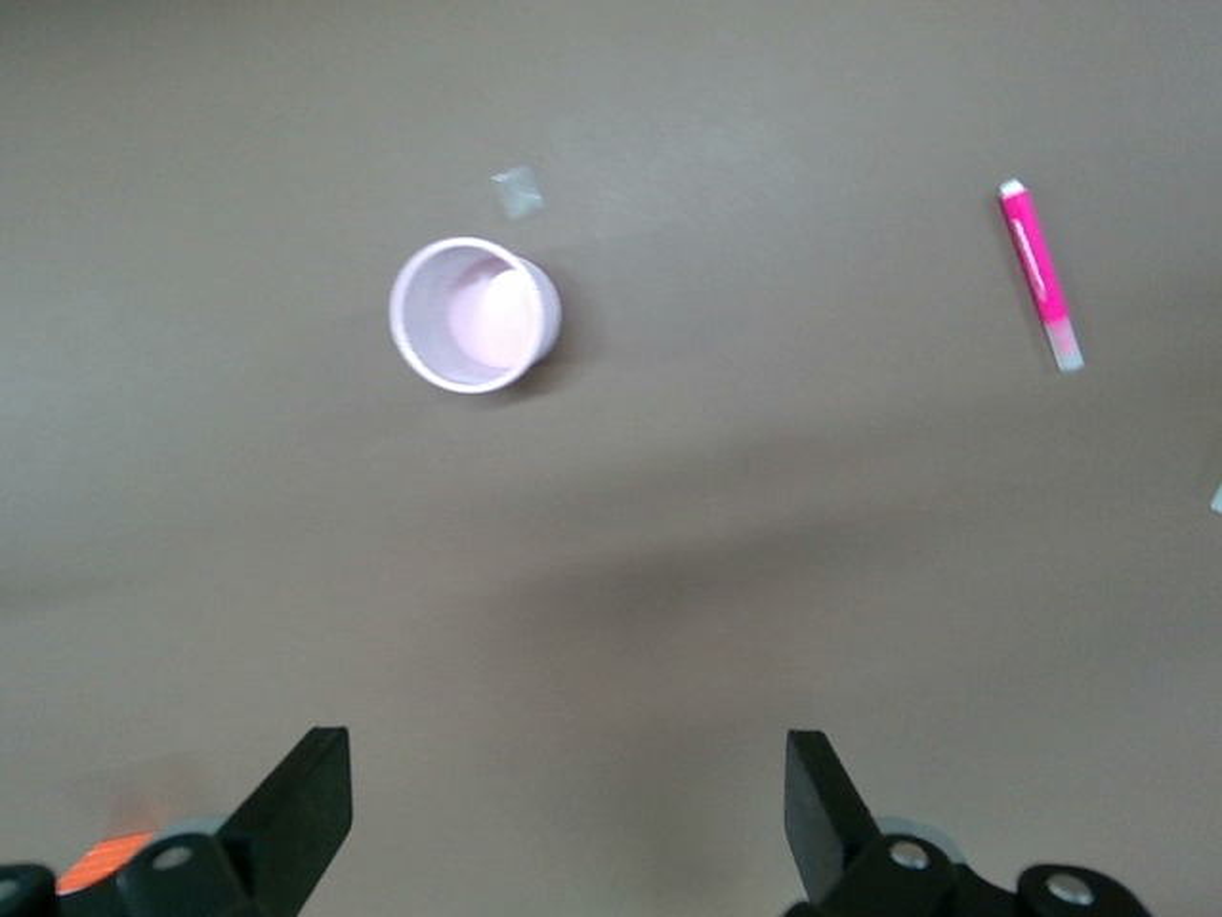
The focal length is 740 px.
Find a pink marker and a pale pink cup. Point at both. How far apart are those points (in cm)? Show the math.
Pink marker: at (1035, 274), depth ≈ 49.5 cm
Pale pink cup: at (474, 316), depth ≈ 52.6 cm
Gap across the image ≈ 38.4 cm
Depth gap = 52.6 - 49.5 = 3.1 cm
Distance = √(gap across the image² + depth gap²) = √(38.4² + 3.1²) = 38.5 cm
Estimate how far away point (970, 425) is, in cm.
52.4
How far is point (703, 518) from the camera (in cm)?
55.2
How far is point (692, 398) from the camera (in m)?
0.533
